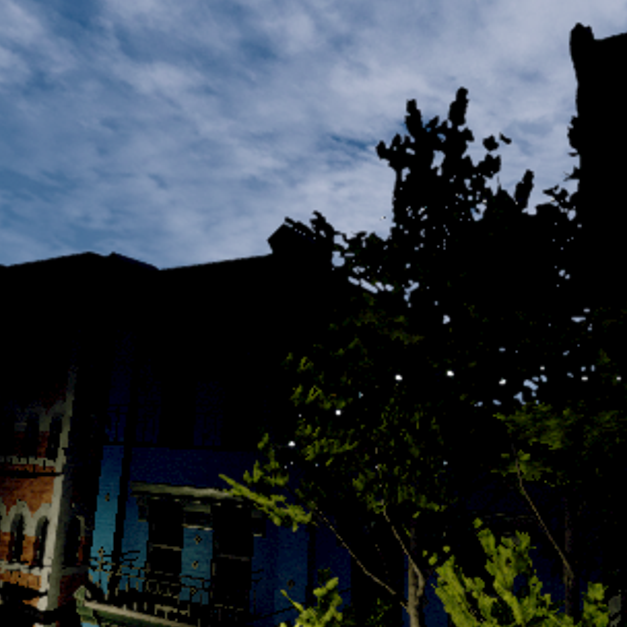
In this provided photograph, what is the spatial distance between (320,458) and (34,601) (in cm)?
1359

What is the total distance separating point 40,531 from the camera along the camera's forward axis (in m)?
16.8

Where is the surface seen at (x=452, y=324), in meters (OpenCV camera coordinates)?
(1.29, 0.10, 6.02)

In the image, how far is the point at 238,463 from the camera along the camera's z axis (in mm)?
13585

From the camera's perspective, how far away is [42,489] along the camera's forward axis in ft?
55.4

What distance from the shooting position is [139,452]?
1514 cm

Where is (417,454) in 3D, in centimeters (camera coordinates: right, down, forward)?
(106, 141, 666)

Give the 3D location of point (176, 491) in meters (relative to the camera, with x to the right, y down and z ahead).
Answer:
(-2.83, 3.69, 14.09)

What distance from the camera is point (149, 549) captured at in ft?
47.7

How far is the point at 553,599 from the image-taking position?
9.93m

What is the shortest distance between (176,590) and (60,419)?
5739mm

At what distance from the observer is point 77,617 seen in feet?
54.7

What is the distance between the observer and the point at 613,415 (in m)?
5.97

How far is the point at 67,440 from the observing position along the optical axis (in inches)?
649
